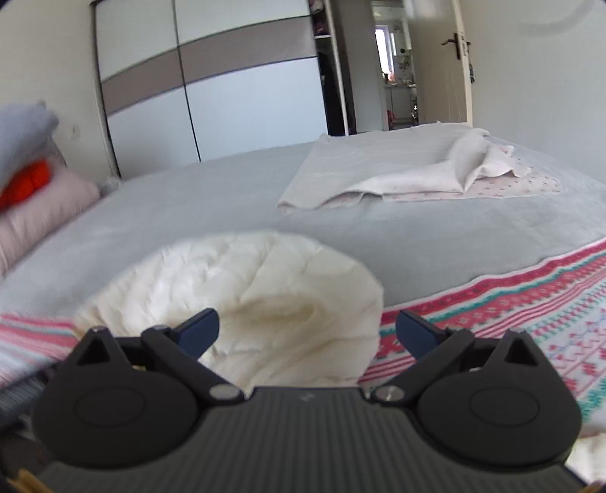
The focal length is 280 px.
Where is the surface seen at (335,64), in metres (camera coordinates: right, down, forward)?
(0.178, -1.110, 1.485)

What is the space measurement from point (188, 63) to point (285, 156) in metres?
1.269

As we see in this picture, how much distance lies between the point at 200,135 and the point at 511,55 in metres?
1.920

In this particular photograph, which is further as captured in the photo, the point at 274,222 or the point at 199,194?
the point at 199,194

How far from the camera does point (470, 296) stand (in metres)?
0.201

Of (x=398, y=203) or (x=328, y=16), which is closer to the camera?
(x=398, y=203)

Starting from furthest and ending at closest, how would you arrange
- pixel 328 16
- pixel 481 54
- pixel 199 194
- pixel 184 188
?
pixel 328 16, pixel 481 54, pixel 184 188, pixel 199 194

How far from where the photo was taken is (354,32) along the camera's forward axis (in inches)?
103.28

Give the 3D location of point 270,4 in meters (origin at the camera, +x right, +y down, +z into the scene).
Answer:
(-0.217, -1.457, 1.239)

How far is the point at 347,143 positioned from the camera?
0.809 m

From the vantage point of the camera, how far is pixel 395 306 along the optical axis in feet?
0.691

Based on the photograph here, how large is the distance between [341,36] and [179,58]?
2175mm

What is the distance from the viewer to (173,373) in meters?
0.064

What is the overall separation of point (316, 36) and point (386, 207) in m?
1.594

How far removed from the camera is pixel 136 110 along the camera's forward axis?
1.537 metres

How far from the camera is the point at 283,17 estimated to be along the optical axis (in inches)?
50.71

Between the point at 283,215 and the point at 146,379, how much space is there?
0.353m

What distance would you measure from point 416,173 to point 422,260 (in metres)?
0.197

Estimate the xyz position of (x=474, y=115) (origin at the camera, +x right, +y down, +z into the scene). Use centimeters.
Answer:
(107.0, -81.8, 142.3)

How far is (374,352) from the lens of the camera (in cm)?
16.7

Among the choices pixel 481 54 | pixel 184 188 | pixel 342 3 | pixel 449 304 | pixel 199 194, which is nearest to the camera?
pixel 449 304

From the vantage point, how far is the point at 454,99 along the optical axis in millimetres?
1485

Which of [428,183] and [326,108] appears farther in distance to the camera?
[326,108]
